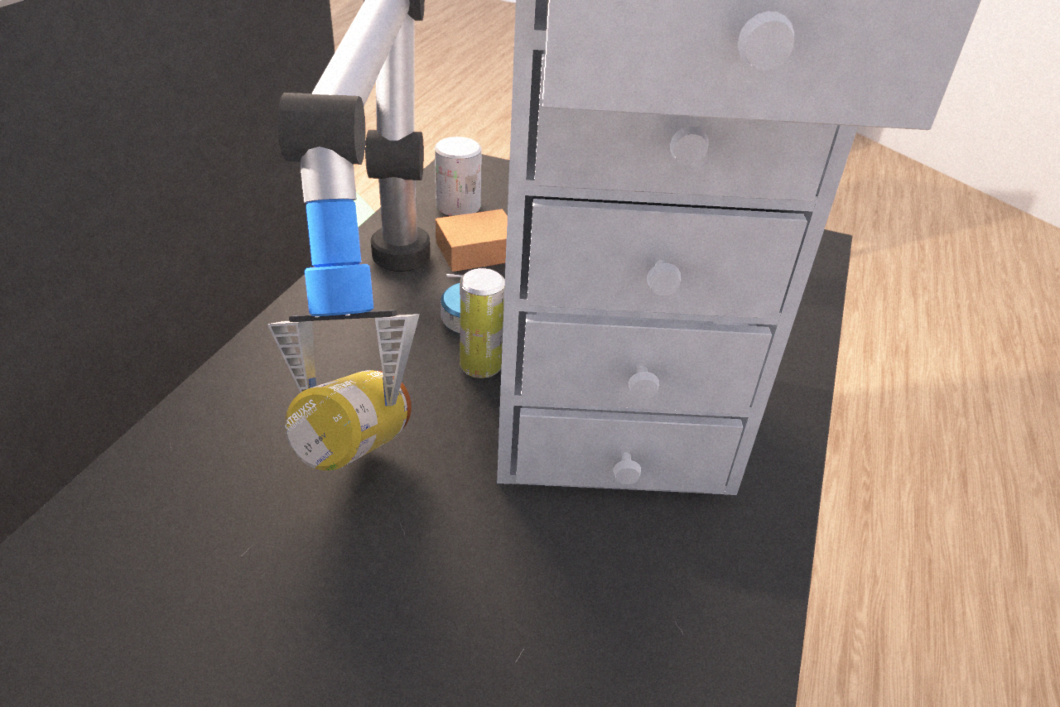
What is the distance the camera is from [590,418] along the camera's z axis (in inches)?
30.60

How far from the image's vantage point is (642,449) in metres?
0.80

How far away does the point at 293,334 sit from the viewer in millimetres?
807

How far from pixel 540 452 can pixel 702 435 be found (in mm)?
164

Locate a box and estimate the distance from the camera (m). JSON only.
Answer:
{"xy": [473, 239], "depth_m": 1.160}

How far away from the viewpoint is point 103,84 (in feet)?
3.34

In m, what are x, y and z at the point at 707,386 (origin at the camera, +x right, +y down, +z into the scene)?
(0.168, 0.031, 0.746)

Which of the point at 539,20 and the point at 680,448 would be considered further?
the point at 680,448

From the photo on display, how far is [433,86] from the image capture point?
4.23m

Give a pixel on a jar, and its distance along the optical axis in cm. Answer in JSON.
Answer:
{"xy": [344, 420], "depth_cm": 74.4}

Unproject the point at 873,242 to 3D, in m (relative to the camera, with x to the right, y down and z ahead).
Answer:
(1.381, -0.445, 3.180)

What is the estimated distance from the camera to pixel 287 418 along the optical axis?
0.76 meters

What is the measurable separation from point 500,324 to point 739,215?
14.94 inches

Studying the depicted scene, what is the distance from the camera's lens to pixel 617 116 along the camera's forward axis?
58.2 cm

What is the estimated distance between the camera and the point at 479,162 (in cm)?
125.1

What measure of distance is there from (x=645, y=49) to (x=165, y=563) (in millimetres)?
641

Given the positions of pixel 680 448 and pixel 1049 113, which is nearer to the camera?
pixel 680 448

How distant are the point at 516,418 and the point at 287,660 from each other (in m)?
0.36
